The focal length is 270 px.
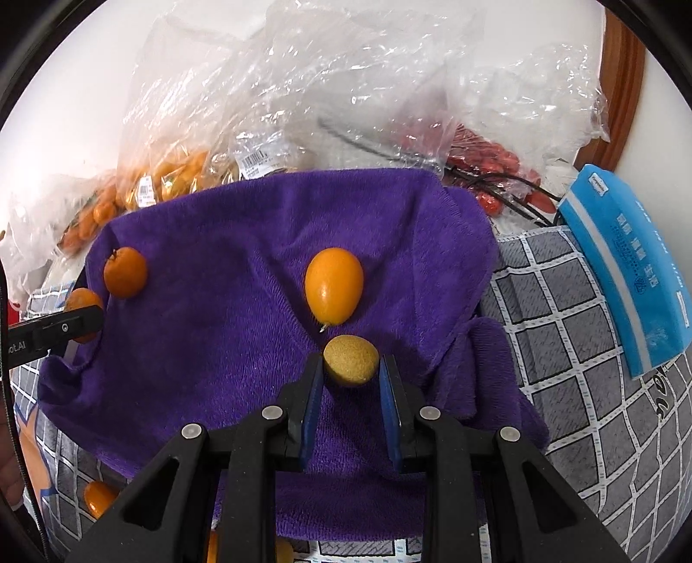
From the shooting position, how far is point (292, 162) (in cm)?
20.5

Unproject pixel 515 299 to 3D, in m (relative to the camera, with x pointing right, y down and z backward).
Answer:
(0.104, 0.003, -0.147)

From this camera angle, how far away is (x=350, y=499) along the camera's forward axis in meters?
0.087

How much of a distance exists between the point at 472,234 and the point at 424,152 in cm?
9.1

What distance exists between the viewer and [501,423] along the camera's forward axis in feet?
0.278

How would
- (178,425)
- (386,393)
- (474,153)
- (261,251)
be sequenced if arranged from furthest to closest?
1. (474,153)
2. (261,251)
3. (178,425)
4. (386,393)

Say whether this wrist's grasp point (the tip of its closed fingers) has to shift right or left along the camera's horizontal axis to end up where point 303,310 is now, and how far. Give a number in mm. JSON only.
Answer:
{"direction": "left", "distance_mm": 28}

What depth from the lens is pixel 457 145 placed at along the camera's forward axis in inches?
7.82

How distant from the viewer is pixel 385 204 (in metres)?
0.171

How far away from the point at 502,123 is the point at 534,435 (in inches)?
11.09

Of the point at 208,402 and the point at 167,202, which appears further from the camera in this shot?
the point at 167,202

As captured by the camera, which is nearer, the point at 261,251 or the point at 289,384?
the point at 289,384

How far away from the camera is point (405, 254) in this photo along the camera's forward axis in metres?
0.164

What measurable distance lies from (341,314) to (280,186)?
109 mm

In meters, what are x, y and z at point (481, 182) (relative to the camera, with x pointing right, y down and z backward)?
(0.106, -0.092, -0.186)

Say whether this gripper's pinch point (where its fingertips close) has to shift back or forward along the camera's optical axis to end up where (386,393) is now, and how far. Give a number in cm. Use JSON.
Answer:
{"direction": "back", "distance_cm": 3.8}

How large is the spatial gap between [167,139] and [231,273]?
0.206 meters

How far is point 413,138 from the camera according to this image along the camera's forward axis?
0.177 metres

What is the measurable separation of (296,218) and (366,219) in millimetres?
50

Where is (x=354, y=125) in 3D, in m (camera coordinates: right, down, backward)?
(0.002, -0.131, -0.178)

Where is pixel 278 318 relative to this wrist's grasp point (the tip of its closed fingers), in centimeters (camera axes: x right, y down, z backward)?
(-4.3, -2.3, -1.9)

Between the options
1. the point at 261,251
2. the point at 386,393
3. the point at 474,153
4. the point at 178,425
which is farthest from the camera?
the point at 474,153

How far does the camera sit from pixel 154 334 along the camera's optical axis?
14.9 centimetres

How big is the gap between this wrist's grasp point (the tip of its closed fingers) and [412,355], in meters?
0.030

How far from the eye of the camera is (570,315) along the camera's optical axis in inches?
5.17

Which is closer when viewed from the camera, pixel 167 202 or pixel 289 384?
pixel 289 384

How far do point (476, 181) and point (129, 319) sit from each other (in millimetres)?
299
